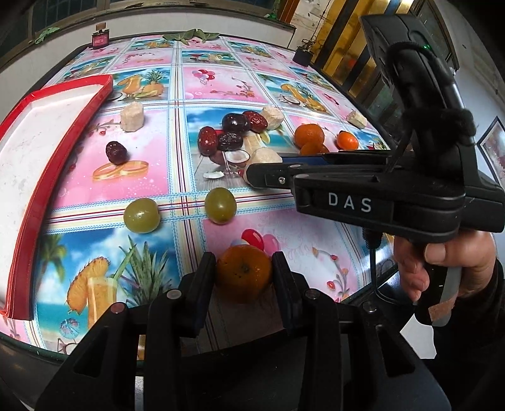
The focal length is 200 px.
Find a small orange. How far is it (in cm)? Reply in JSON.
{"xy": [244, 277], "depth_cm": 10.1}
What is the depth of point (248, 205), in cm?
16.0
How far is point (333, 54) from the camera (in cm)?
105.3
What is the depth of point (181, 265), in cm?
12.0
